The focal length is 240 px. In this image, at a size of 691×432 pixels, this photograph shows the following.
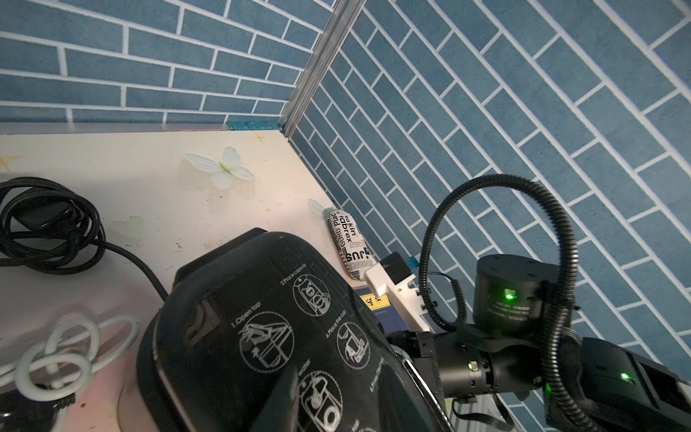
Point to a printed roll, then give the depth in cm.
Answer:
[349, 243], 50.1 cm

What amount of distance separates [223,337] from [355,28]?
1.958ft

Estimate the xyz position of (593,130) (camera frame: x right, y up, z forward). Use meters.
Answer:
(0.385, 0.143, 0.364)

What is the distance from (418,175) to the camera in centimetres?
52.2

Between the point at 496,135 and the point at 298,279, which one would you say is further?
the point at 496,135

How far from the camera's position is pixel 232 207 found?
412 millimetres

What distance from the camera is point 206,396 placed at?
0.079 m

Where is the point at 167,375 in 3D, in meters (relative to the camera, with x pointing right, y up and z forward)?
(-0.056, -0.044, 0.079)

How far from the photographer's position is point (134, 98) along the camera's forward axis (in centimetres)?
37.7

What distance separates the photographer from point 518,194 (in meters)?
0.438

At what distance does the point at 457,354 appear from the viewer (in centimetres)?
22.5

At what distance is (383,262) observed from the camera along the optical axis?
0.268 meters

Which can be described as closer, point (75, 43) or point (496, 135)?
point (75, 43)

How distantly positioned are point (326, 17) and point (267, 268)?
1.816 ft

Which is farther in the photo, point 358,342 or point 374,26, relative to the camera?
point 374,26

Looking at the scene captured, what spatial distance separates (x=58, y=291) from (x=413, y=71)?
1.944 ft

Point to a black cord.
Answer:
(44, 220)

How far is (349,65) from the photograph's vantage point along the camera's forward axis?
1.728ft

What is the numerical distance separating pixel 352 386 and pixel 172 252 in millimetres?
316
